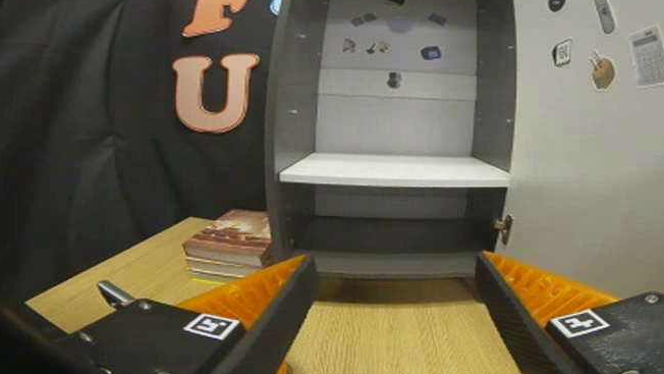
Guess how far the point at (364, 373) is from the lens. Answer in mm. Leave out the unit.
446
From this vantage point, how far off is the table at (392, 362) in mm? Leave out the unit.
463
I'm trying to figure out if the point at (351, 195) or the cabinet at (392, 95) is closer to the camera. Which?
cabinet at (392, 95)
